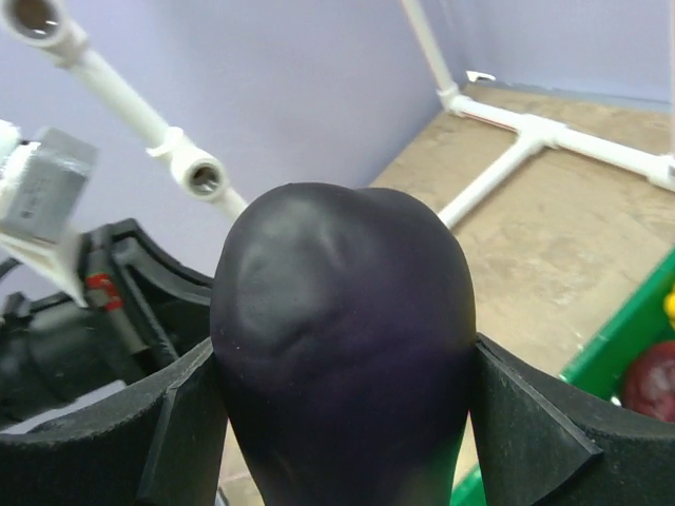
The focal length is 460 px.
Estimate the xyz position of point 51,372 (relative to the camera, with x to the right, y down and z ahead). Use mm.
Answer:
(-143, 60, 232)

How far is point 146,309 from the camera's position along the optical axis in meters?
0.238

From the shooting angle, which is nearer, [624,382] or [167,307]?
[167,307]

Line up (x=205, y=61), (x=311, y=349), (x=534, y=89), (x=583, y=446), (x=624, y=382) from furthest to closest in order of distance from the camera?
(x=534, y=89) → (x=205, y=61) → (x=624, y=382) → (x=311, y=349) → (x=583, y=446)

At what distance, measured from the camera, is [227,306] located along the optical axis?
109 mm

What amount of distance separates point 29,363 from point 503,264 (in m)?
0.468

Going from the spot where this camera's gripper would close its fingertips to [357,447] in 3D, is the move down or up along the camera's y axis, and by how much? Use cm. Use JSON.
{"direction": "down", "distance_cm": 1.8}

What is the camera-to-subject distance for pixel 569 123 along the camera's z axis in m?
0.617

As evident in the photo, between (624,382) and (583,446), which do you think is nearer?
(583,446)

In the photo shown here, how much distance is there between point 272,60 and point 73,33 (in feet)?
1.123

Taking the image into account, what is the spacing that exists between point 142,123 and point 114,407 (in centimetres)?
33.6

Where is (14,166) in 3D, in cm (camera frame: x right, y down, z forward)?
(-13.0, -3.5, 18.8)

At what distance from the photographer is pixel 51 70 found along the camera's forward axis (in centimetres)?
49.9

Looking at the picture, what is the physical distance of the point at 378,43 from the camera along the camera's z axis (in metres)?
0.693

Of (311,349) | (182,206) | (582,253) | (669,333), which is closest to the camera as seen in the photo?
(311,349)

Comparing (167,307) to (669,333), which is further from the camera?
(669,333)

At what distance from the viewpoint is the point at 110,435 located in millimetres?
70

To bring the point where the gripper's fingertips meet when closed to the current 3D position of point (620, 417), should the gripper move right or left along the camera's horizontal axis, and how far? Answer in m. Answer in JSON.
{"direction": "right", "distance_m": 0.041}

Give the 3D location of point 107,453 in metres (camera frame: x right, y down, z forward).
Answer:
(-0.034, 0.030, 0.069)

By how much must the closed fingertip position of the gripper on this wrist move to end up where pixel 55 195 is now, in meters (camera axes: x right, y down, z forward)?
(-0.125, -0.053, 0.051)

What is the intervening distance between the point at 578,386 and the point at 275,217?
375 millimetres

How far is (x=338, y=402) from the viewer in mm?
104

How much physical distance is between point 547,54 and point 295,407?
0.725m

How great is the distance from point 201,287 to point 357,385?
0.188 meters

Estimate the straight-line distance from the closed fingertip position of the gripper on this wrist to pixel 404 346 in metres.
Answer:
0.045

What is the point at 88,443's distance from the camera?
6.4cm

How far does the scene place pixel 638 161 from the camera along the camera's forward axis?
1.626ft
